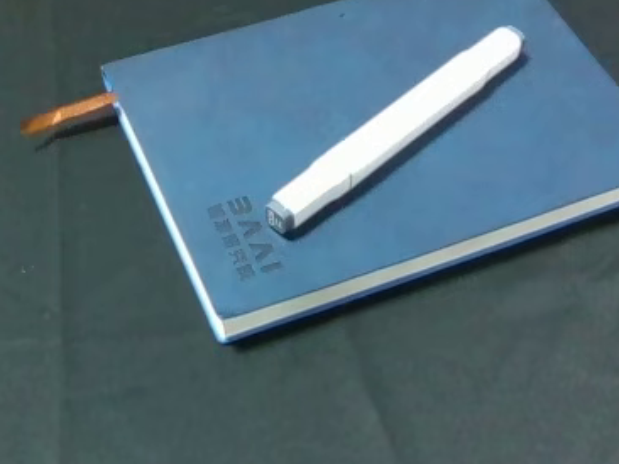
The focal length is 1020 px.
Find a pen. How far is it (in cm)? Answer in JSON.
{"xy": [398, 131], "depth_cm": 42.3}
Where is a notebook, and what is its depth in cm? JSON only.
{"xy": [254, 112], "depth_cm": 44.5}
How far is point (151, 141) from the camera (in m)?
0.44
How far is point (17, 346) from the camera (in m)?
0.40
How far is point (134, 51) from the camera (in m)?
0.50
